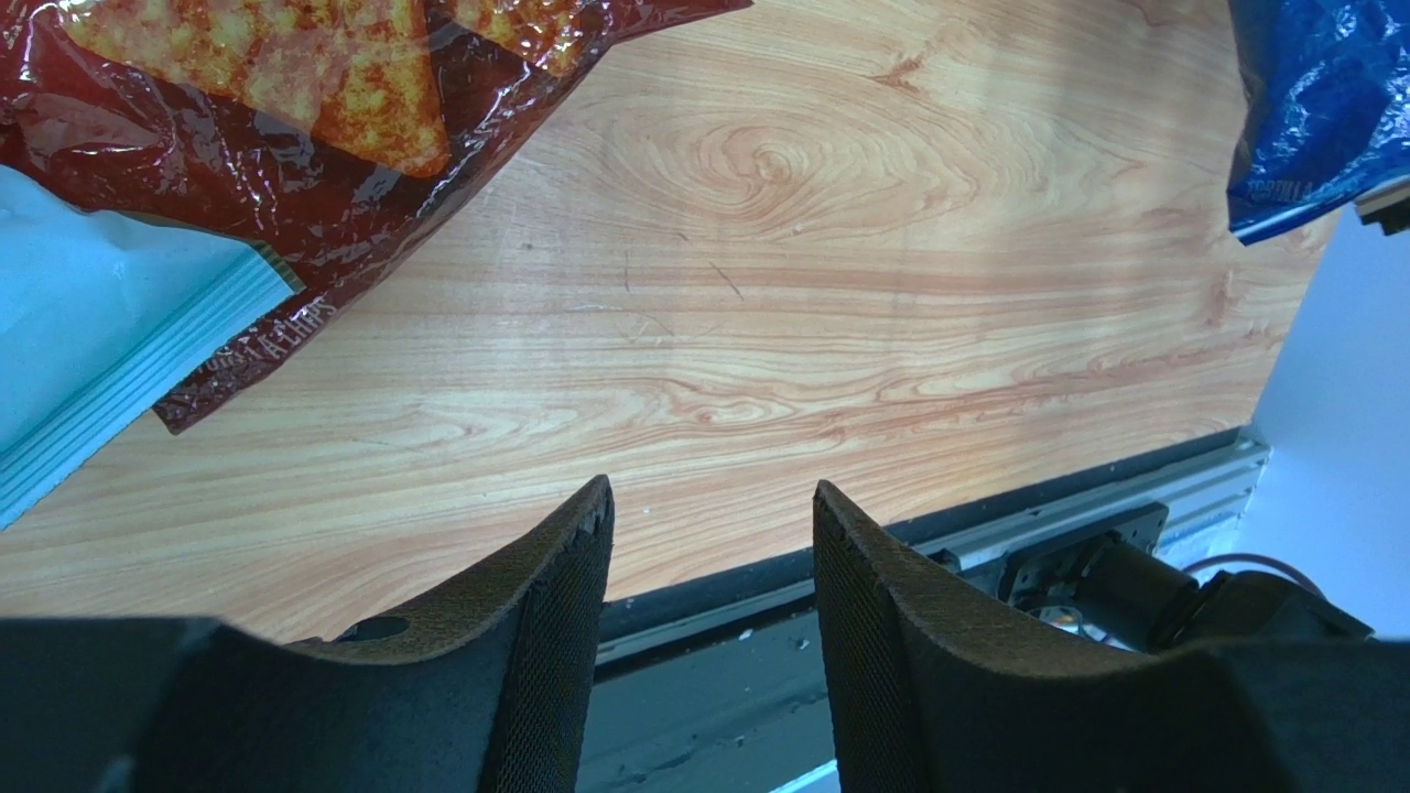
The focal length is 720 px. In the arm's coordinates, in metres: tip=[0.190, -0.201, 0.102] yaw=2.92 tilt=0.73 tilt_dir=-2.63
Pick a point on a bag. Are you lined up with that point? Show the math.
Bag: pixel (295, 125)
Where the gripper would land, going straight down: (542, 359)
Offset right in the picture ≈ -0.058 m
Offset up in the picture ≈ 0.072 m
Picture right, in the arm's axes = (cos(yaw), sin(yaw)) = (cos(2.92), sin(2.92)) = (-0.976, 0.220)
Picture up, in the arm's axes = (-sin(yaw), cos(yaw)) = (-0.220, -0.976)
Move = offset right * picture right + offset up * picture up = -0.058 * (-0.976, 0.220) + 0.072 * (-0.220, -0.976) = (0.041, -0.083) m
Goal = tip + move = (0.190, -0.201) + (0.041, -0.083) = (0.231, -0.284) m
Distance to move = sqrt(0.041^2 + (-0.083)^2) = 0.093 m
Lined up (within 0.02 m)? 0.093 >= 0.02, so no
